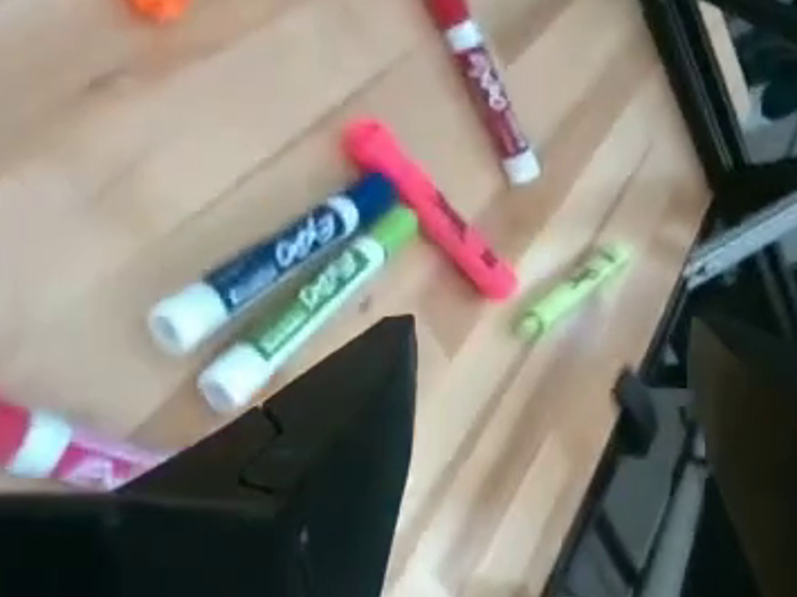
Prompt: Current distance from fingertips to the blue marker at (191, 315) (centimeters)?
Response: 16.8 cm.

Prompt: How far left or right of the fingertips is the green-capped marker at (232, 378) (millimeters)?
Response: 99 mm to the left.

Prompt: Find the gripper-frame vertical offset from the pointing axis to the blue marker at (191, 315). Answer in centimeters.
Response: 5.3 cm down.

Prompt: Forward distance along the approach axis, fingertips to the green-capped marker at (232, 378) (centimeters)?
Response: 11.7 cm.

